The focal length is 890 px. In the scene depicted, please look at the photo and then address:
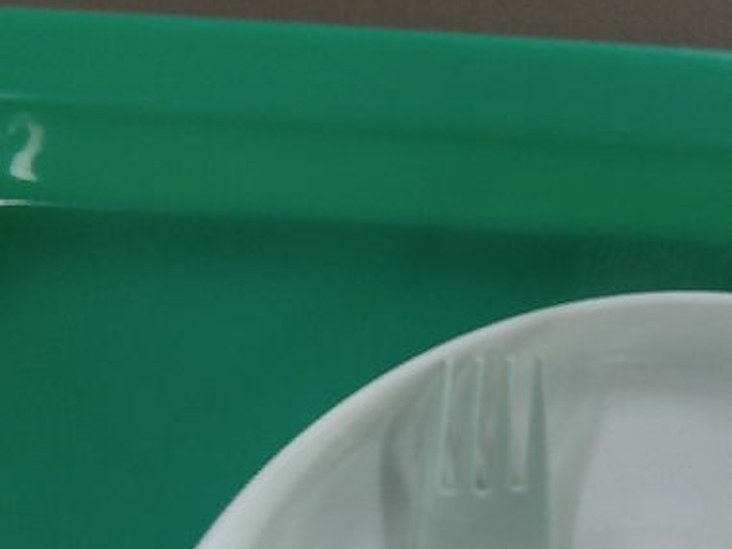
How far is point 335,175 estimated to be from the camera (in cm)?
15.0

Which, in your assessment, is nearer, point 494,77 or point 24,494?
point 494,77

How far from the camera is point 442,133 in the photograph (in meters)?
0.136

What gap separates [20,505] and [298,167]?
7.7 cm

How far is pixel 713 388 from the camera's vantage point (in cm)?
14.6

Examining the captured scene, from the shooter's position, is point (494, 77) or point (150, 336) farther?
point (150, 336)

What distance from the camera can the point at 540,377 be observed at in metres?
0.145

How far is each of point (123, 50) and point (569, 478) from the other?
9.6 centimetres

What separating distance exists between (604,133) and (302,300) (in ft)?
0.199

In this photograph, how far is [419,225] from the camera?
0.162 metres

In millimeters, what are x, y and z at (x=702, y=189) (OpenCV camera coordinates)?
(55, -14, 143)

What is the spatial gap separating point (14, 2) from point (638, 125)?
117mm

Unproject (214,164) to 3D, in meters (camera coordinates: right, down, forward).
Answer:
(-0.024, -0.018, 0.150)

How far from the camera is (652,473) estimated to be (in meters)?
0.146

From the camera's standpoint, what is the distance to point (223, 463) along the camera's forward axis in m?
0.160

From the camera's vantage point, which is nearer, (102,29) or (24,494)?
(102,29)

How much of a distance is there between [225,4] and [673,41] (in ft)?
0.275

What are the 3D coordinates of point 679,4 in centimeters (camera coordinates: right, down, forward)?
(5.9, -5.1, 16.9)

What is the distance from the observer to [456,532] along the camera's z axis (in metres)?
0.144

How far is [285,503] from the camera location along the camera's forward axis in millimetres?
145
